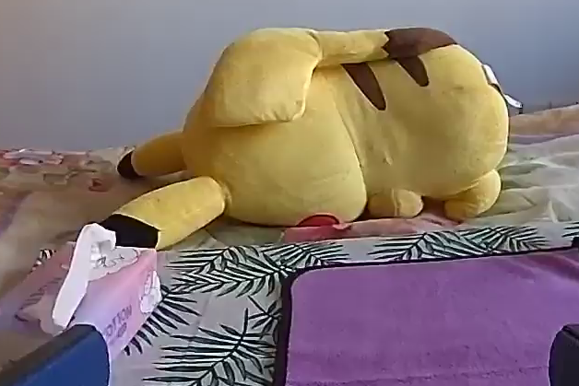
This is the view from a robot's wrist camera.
Regarding the picture, is the purple towel at (x=447, y=344) down or up from the yellow plush toy? -> down
Is the purple towel at (x=447, y=344) sitting left or right of the yellow plush toy in the photo? -> right
Could you check if the pink tissue box at (x=93, y=305) is to the left or right of the purple towel at (x=447, y=344) in this image? -> left
Would the yellow plush toy be narrow enough for fingers opened to 300 mm? Yes or no? -> Yes.
Suppose the pink tissue box at (x=93, y=305) doesn't move. Would the yellow plush toy have to travel farther from the camera or closer to the camera to reach it? -> closer
Does sliding the yellow plush toy across to the purple towel at (x=447, y=344) bring it closer to the camera or take it farther from the camera? -> closer
For reaching the pink tissue box at (x=93, y=305), does the yellow plush toy go up or down in the picture? -> down
